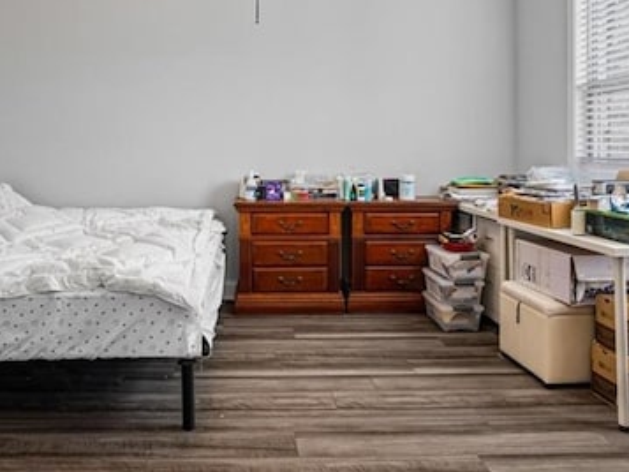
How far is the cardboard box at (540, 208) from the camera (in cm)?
301.6
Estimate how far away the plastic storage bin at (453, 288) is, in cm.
369.9
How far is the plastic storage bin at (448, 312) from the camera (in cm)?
368.0
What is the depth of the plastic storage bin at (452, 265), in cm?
371.3
